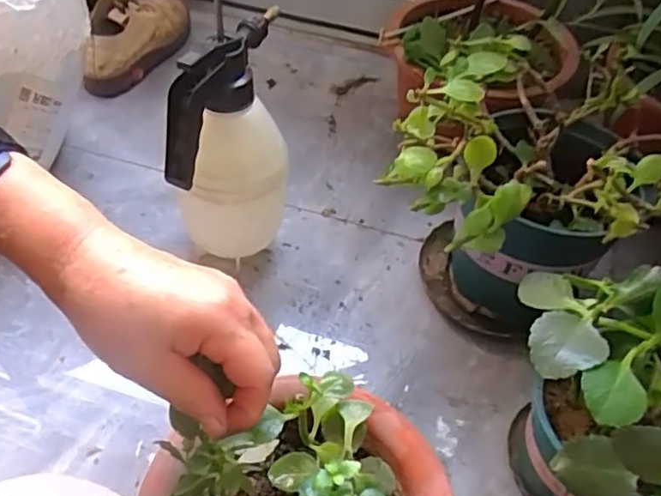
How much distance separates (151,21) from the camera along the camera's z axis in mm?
919

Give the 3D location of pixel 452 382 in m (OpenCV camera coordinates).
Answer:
(0.118, 0.133, 0.621)

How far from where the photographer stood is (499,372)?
0.629m

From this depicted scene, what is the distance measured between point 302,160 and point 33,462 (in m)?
0.488

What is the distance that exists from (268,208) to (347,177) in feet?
0.686

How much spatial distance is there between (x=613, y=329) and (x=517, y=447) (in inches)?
7.20

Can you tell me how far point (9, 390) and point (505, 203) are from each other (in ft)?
1.565

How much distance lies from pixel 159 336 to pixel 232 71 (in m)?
0.320

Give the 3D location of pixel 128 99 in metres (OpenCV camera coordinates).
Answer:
(-0.295, -0.213, 0.909)

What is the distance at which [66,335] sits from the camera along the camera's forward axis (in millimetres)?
616

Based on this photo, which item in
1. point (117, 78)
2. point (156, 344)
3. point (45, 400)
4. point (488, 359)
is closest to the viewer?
point (156, 344)

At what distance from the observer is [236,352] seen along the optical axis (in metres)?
0.291

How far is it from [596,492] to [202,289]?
1.027ft

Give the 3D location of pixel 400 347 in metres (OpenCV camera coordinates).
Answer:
(0.071, 0.102, 0.644)

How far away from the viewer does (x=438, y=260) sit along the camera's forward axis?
720 mm

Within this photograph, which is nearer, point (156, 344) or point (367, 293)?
point (156, 344)

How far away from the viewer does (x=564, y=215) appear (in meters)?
0.579

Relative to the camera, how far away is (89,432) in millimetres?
552

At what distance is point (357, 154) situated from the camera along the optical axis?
842mm

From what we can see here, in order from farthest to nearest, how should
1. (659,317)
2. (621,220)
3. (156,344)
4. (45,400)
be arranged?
(45,400) > (621,220) > (659,317) > (156,344)

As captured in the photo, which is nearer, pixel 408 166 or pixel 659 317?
pixel 659 317

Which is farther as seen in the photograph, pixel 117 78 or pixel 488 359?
pixel 117 78

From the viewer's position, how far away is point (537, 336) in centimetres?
41.9
